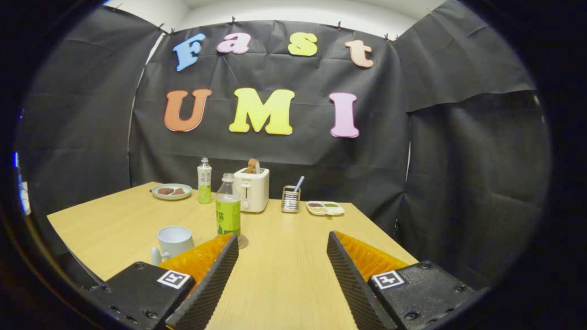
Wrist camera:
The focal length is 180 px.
What's the z-distance of the small square black-and-white marker near column 174, row 278 from the camera (centimeters)? Roughly is fine. Don't use digits.
Six centimetres.

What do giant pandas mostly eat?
Mostly bamboo.

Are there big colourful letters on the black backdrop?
Yes, there are big colourful letters on the black backdrop.

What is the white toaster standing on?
The white toaster is standing on the pale wooden table.

Tell me the distance from the camera to the spot at pixel column 364, row 168. Give it in centimeters. Roughly is fine. Don't use digits.
Ninety-nine centimetres.

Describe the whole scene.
A pale wooden table stands in a space lined with black cloth, with colourful letters fixed to the cloth. On the table are a mug, bottles, a white toaster, a plate of food and a few other small things. The two jaws of a gripper reach in from the bottom of the view.

Would you say the spot at pixel column 198, row 56 sits under 70 centimetres away from the camera?
No.

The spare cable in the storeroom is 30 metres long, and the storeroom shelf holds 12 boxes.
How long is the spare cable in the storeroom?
The spare cable is 30 metres long.

